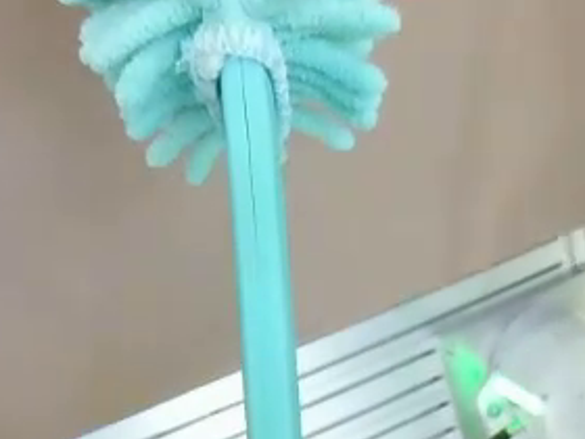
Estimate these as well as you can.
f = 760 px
Camera distance of point <59, 51>? -> Roughly 48.6 cm.
What is the distance between the camera and point <260, 377>? -> Roughly 12.6 cm.
Is point <535, 268> farther from the camera than point <205, 256>? (yes/no) -> Yes.
what is distance between point <59, 51> and point <232, 51> -> Roughly 38.4 cm.
Do you think point <481, 63> or point <232, 51> is closer to the camera? -> Point <232, 51>.
Quick one: depth of point <243, 32>? -> Roughly 14.0 cm.
How far is point <243, 32> located from point <481, 63>? -> Roughly 48.7 cm.
